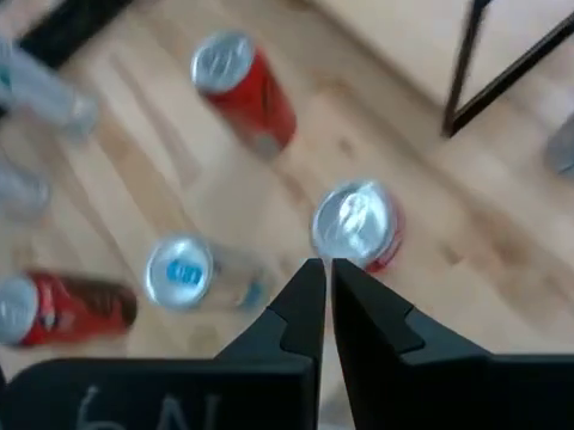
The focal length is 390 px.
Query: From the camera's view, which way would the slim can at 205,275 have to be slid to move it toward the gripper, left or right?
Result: right
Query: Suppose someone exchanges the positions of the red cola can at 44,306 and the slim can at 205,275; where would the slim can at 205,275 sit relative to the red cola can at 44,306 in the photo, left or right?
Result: left
